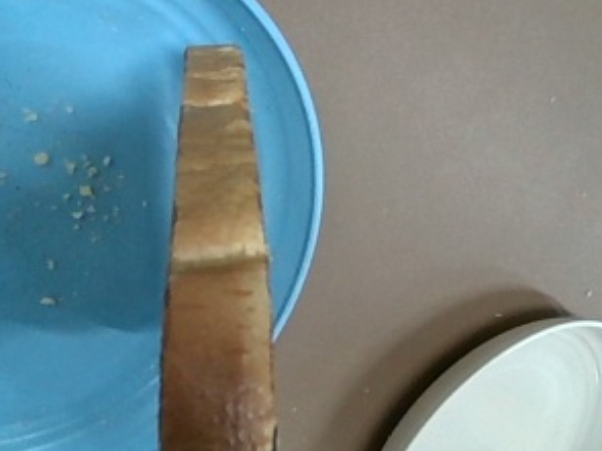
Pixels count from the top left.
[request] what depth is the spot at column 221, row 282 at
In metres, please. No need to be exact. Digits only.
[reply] 0.14
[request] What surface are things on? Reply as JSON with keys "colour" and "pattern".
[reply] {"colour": "greyish brown", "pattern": "plain"}
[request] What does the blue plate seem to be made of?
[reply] Probably plastic
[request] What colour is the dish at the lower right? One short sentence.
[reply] The dish at the lower right is white.
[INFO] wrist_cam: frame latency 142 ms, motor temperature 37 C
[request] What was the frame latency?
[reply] 142 ms
